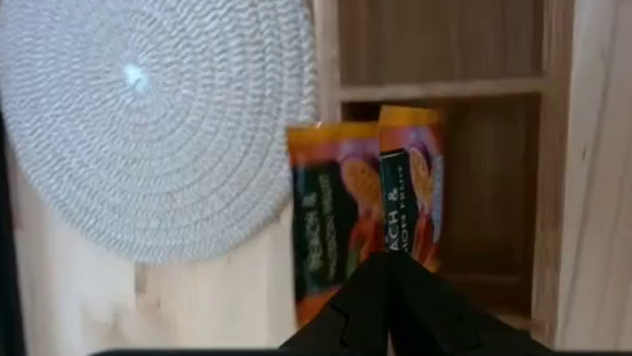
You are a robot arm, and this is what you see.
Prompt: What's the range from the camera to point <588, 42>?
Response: roughly 15.0 centimeters

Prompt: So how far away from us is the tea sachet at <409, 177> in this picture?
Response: roughly 14.0 centimeters

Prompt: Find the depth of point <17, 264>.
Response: roughly 28.1 centimeters

